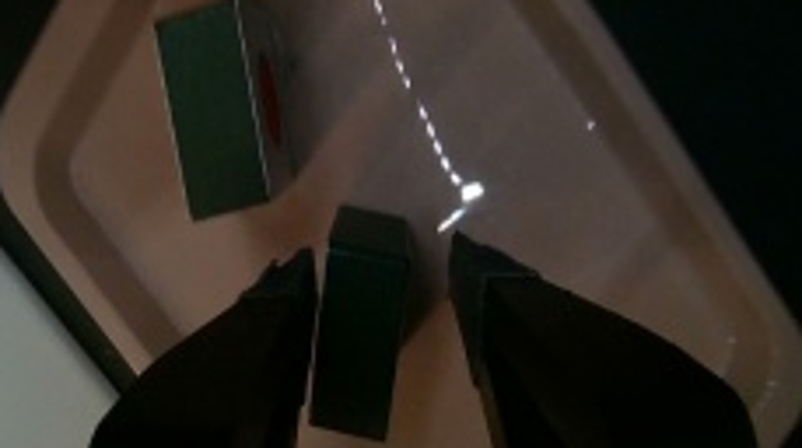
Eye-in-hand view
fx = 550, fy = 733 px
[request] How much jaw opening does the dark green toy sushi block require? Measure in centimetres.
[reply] 2.0 cm
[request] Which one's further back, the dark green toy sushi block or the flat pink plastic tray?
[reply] the flat pink plastic tray
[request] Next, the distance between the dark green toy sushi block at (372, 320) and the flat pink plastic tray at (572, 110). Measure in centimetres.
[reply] 8.0 cm
